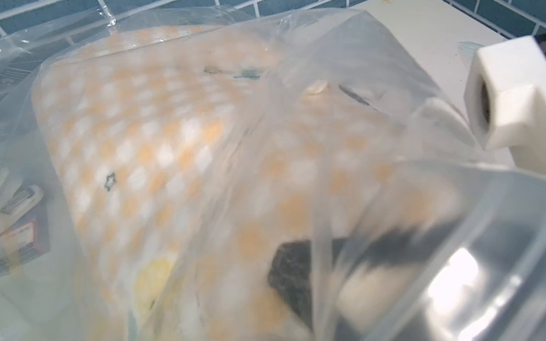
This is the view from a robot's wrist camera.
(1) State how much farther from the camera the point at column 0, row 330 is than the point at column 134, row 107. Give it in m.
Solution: 0.074 m.
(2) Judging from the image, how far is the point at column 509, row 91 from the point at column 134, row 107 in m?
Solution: 0.257 m.
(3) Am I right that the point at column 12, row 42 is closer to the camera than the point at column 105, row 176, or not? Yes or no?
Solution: No.
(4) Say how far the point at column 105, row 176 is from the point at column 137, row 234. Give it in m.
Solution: 0.048 m.
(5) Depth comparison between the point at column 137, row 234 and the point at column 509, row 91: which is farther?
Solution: The point at column 137, row 234.
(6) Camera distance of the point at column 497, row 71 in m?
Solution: 0.107 m.
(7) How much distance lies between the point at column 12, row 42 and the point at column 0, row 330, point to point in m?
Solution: 0.323 m.
